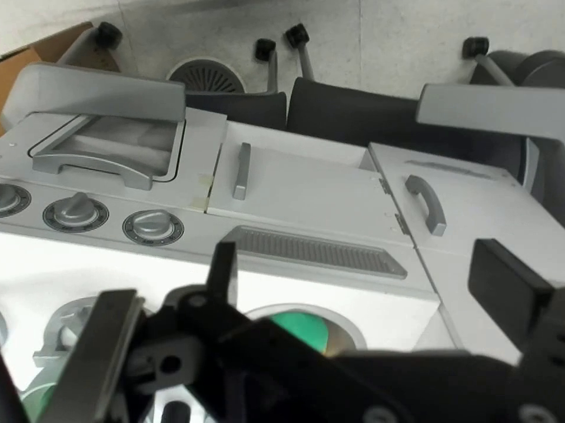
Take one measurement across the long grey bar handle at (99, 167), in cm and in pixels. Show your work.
True span ~ 12.1 cm
Endpoints: (34, 155), (152, 177)
Apparent span = sqrt((152 - 34)**2 + (177 - 155)**2) = 120 px
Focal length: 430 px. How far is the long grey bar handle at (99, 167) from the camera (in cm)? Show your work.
Depth = focal length * true span / apparent span = 430 * 12.1 / 120 = 43.4 cm
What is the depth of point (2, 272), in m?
0.393
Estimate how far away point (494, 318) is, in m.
0.145
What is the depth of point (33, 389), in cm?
36.6
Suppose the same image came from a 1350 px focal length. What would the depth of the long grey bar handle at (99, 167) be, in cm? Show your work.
Depth = focal length * true span / apparent span = 1350 * 12.1 / 120 = 136.1 cm
